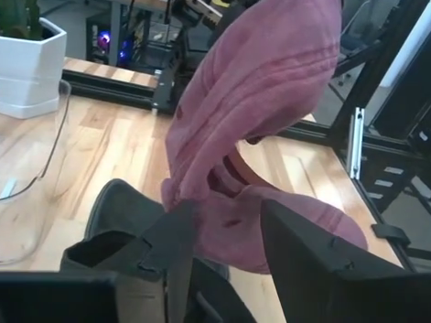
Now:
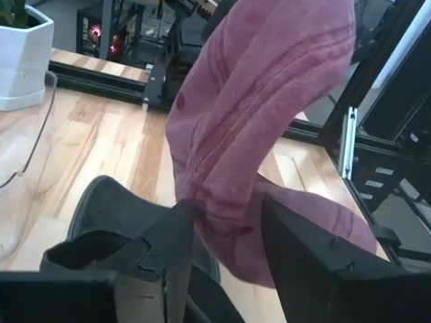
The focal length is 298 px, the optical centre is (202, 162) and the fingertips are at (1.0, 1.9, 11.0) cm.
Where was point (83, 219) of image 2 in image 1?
[99, 220]
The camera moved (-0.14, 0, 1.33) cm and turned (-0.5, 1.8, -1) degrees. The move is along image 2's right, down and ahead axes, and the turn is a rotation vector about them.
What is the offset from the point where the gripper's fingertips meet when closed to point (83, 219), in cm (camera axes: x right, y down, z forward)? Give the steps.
Match in image 1: (99, 220)
Lens distortion: small
Without the rotation = (99, 220) rotated by (0.5, -1.8, 1) degrees = (88, 216)
Disparity in x = 88 - 83 = 5 px, too small to triangulate
Depth by eye ≈ 28.8 cm
Right of the camera = (x - centre x) × depth / focal length = (83 - 202) × 28.8 / 298 = -11.5 cm
Down from the camera = (y - centre y) × depth / focal length = (219 - 162) × 28.8 / 298 = 5.5 cm
From the fingertips = (right, down, depth) - fingertips = (-11.5, 5.5, 28.8) - (1.0, 1.9, 11.0) = (-12.5, 3.6, 17.8) cm
Between the fingers? no
